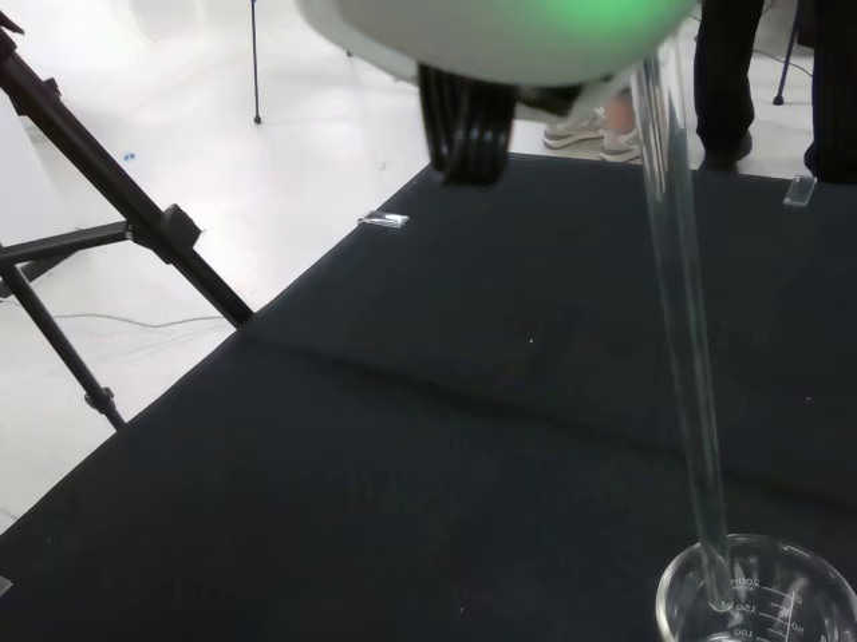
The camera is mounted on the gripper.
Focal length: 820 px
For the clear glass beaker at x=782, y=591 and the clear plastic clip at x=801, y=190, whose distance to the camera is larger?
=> The clear plastic clip is farther.
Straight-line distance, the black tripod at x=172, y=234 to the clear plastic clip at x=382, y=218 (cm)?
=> Roughly 19.7 cm in a straight line.
